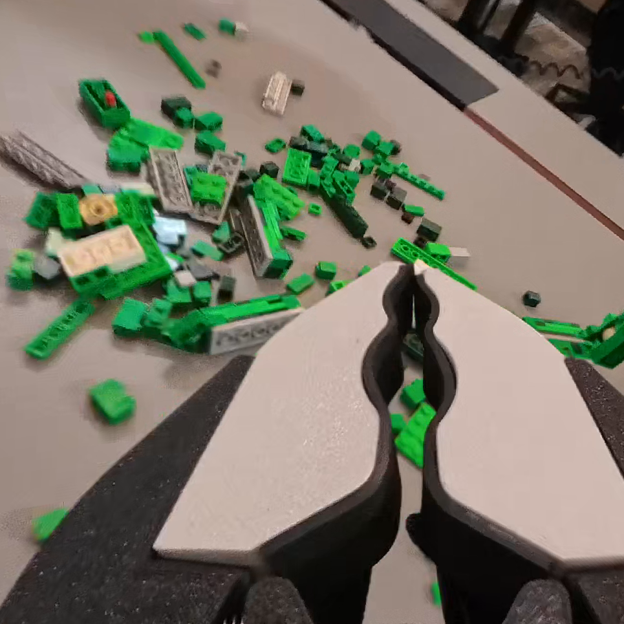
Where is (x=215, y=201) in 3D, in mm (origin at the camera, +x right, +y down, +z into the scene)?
(-49, -63, 311)

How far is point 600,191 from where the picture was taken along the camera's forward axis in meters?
0.50

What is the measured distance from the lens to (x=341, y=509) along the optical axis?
0.07m

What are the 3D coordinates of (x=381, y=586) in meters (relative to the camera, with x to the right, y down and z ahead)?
(0.032, 0.115, 0.217)

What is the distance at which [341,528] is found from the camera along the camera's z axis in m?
0.07

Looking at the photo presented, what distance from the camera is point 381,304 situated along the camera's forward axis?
0.11m

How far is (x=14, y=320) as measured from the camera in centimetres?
25.2

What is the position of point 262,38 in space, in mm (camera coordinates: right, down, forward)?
(-36, -240, 471)

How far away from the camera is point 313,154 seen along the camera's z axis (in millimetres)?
382

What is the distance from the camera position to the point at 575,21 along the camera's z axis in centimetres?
340.2

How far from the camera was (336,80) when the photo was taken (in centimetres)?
46.7

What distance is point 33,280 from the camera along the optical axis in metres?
0.27
